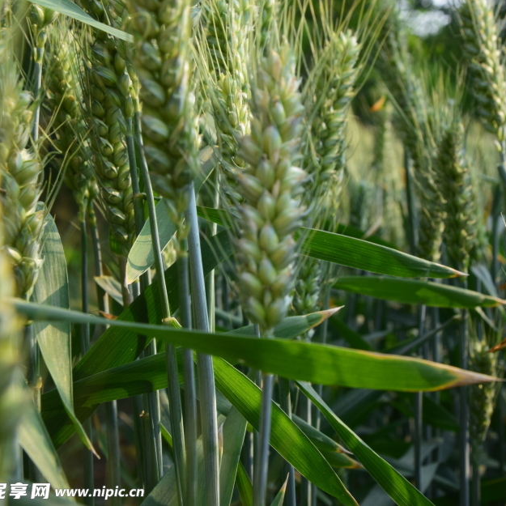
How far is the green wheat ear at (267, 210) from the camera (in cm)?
46.1
